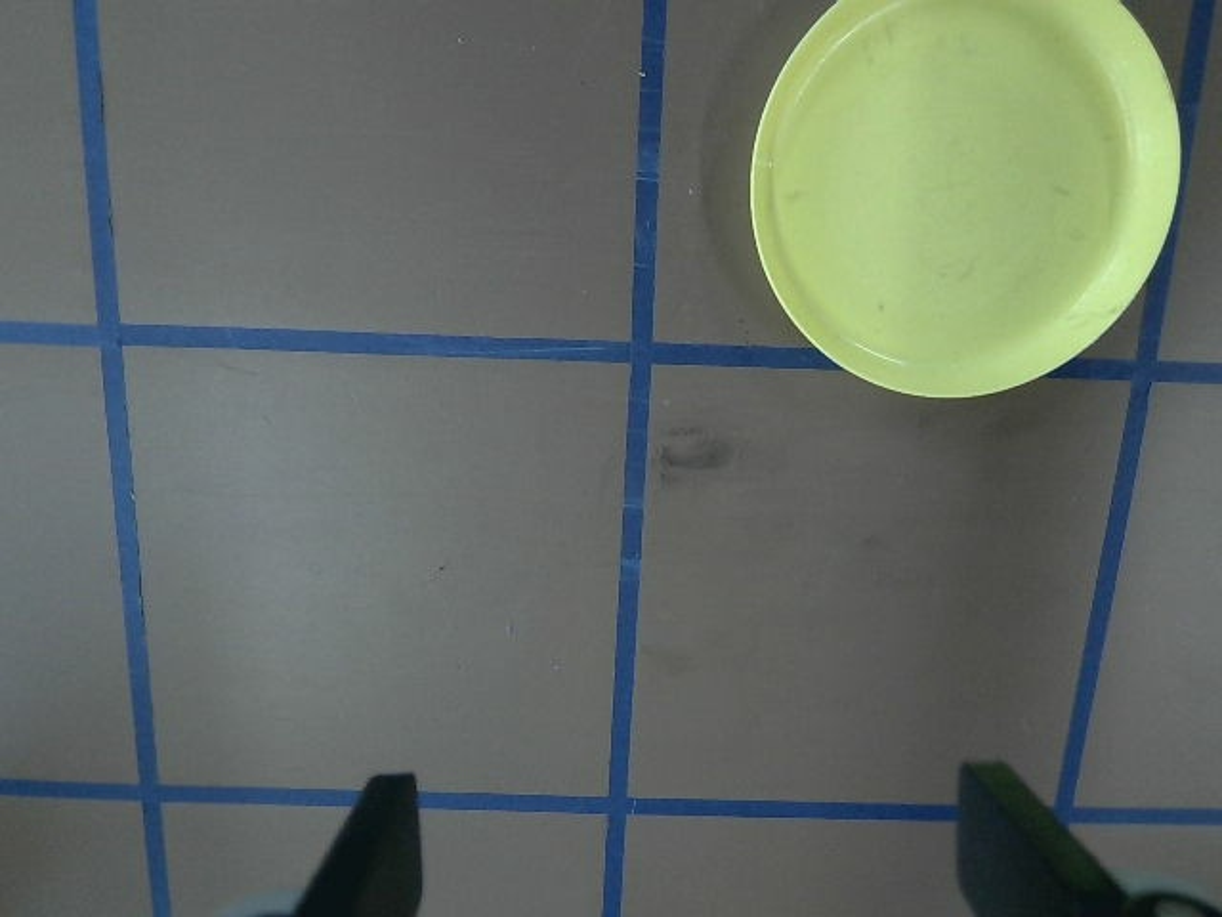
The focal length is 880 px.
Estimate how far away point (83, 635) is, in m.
0.442
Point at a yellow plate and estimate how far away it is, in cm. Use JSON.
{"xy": [965, 167], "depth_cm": 39.5}
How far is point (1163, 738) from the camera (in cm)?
46.7
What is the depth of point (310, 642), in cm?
44.5
